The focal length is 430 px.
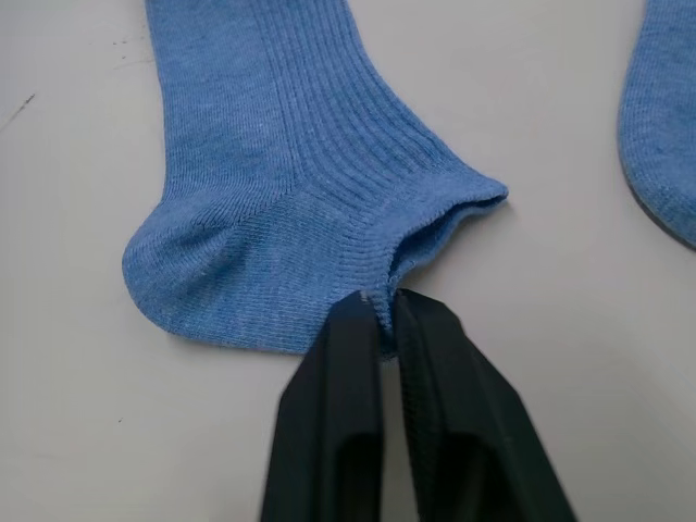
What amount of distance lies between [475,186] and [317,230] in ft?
0.14

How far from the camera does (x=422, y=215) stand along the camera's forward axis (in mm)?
102

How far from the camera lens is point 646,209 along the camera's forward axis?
0.361 feet

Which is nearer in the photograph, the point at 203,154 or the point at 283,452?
the point at 283,452

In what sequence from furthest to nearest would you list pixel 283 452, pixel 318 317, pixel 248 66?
pixel 248 66 → pixel 318 317 → pixel 283 452

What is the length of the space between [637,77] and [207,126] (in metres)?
0.13

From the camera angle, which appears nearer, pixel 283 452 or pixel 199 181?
pixel 283 452

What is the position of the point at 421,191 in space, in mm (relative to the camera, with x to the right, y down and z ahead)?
(19, -18, 110)

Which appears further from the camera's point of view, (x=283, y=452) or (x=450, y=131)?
(x=450, y=131)

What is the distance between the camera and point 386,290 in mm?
96

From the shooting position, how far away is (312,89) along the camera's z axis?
136mm

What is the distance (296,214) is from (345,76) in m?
0.05

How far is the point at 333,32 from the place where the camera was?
14.4 cm

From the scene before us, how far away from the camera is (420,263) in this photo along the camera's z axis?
0.338ft

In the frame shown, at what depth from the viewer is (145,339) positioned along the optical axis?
0.383 feet

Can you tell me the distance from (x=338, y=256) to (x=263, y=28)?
9.8cm

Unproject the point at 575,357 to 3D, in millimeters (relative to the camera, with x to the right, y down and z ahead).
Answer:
(52, 22, 96)

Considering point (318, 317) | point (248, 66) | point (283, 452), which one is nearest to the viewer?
point (283, 452)

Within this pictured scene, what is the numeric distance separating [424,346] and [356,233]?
0.144 ft

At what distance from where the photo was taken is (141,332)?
118 mm

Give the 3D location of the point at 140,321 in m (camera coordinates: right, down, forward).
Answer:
(-0.058, 0.017, 0.119)

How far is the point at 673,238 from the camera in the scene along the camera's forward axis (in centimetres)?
10.6
